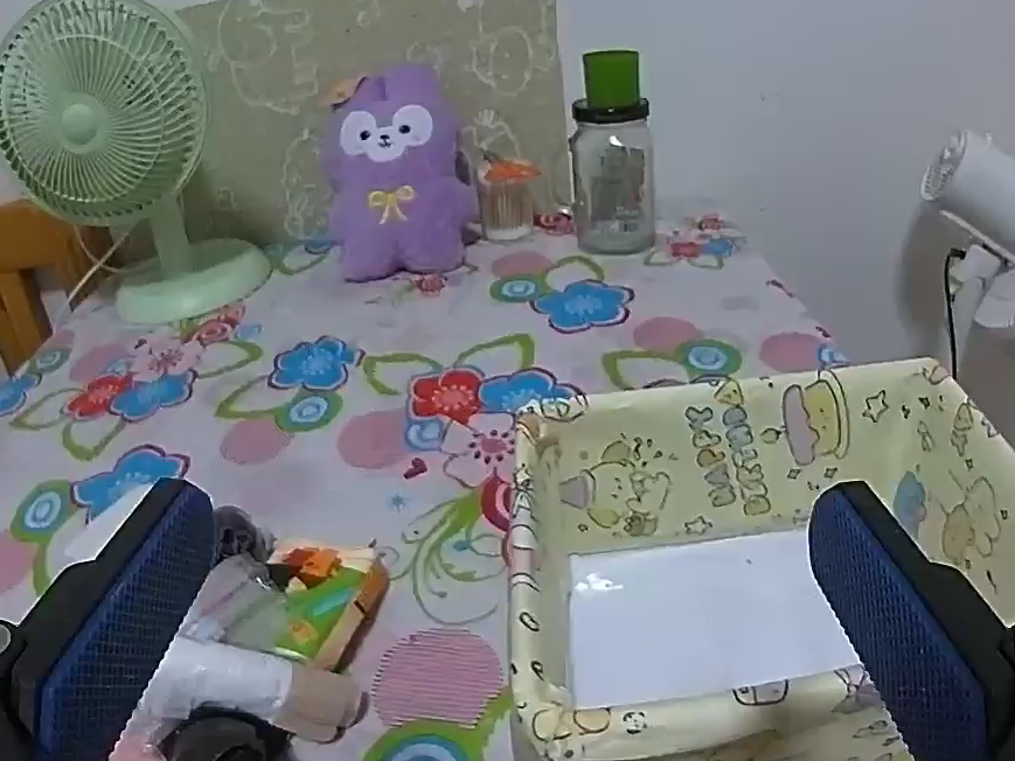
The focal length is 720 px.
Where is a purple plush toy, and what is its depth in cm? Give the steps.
Pixel: (402, 206)
Endpoints: (330, 179), (457, 164)
Apparent span = sqrt((457 - 330)^2 + (179 - 164)^2) = 128 px
Physical span: about 12.4 cm
Distance from the camera = focal length * physical span / apparent span = 720 * 12.4 / 128 = 69.8 cm
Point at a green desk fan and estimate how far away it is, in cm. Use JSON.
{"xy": [97, 79], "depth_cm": 49.9}
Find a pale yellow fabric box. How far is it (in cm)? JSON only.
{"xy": [739, 453], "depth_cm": 29.7}
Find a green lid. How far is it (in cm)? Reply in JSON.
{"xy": [610, 74], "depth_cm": 61.3}
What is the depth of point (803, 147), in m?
0.79
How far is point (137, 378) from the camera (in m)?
0.54
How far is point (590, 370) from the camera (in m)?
0.50
